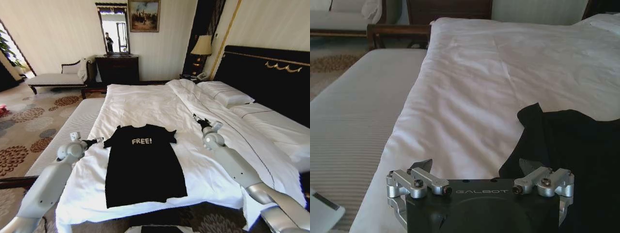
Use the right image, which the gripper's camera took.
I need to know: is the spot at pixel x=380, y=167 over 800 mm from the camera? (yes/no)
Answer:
no
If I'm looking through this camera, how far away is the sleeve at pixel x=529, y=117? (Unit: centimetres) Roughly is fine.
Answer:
Its depth is about 37 cm.
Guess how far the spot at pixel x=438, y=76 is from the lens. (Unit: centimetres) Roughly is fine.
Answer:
Its depth is about 61 cm.
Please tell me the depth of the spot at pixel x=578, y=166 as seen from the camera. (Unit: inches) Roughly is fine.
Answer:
Approximately 13 in.
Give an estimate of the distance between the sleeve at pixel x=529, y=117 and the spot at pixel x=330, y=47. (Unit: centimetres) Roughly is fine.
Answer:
It's about 325 cm.
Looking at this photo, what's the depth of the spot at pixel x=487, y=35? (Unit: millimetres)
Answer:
Close to 985 mm.
